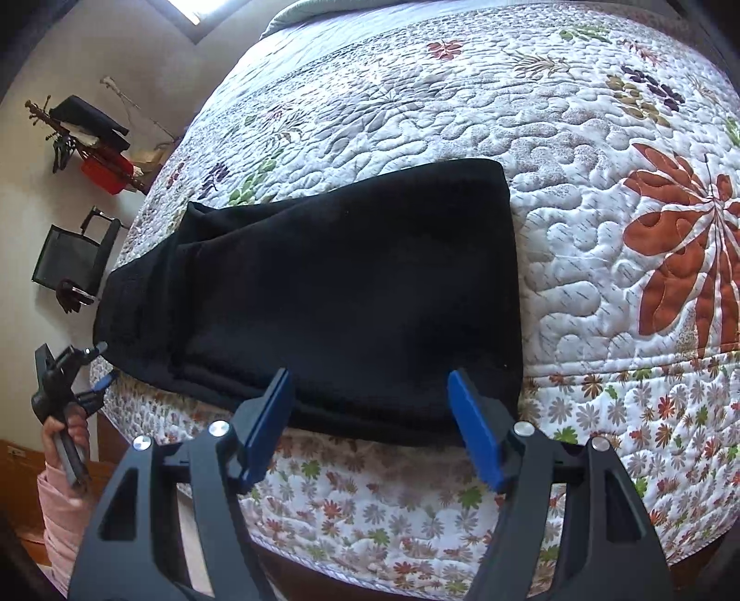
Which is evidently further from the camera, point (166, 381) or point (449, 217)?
point (166, 381)

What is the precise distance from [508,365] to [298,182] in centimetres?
23.4

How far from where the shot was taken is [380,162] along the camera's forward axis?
20.8 centimetres

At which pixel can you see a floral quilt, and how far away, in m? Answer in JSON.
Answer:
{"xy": [578, 194], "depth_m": 0.129}

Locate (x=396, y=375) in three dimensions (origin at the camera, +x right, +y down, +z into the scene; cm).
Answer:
(1.2, 3.6, 14.0)

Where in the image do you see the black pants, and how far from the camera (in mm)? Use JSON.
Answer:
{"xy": [333, 296], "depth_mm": 167}

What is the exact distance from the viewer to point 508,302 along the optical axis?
13.2 centimetres

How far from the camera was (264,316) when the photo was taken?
7.31 inches

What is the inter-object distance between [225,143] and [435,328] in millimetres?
508

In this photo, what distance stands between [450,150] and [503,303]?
12.3cm

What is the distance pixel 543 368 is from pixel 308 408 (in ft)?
0.43

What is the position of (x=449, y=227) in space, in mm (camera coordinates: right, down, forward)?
(42, -42, 148)

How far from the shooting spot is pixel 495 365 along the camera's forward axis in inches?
5.00

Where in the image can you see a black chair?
[70,259]

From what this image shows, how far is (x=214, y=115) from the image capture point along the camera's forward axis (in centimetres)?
58.7

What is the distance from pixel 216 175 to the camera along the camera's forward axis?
355 millimetres

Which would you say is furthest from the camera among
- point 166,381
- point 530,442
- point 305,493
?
point 166,381

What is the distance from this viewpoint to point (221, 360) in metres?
0.19

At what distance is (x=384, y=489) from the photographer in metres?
0.13

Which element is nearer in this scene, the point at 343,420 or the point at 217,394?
the point at 343,420
